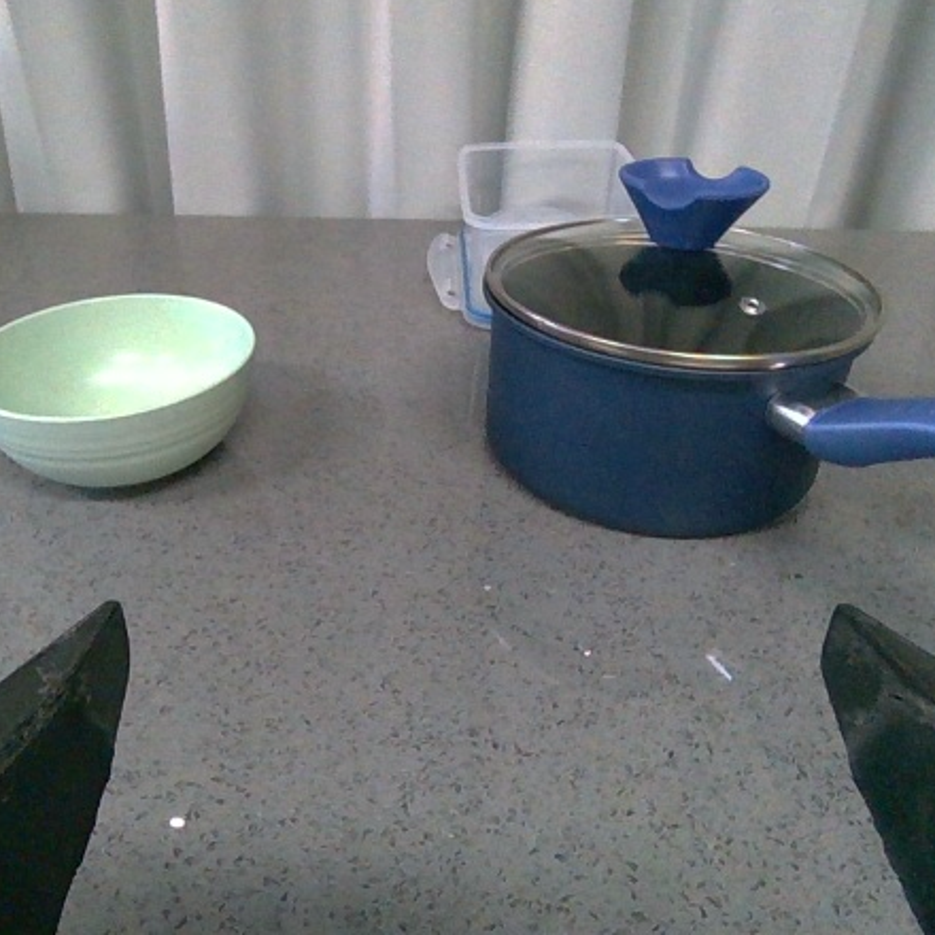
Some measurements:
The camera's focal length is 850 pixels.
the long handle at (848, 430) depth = 0.30 meters
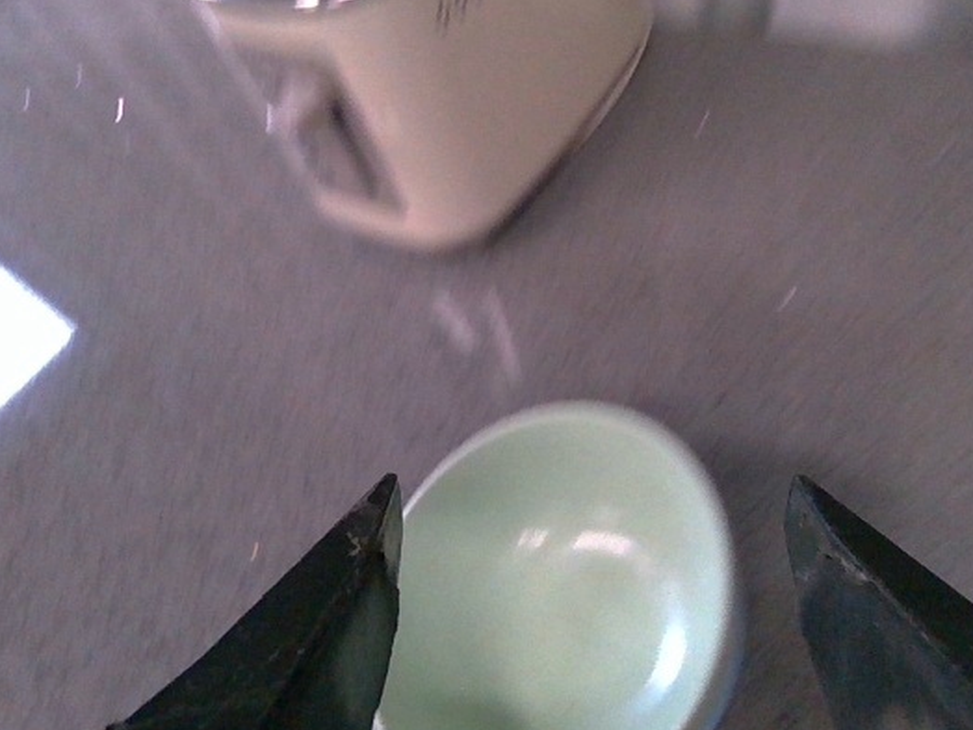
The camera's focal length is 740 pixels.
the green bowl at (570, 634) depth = 0.30 meters
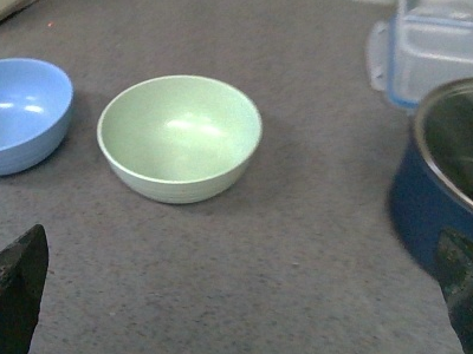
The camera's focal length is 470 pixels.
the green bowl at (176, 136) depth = 0.45 meters
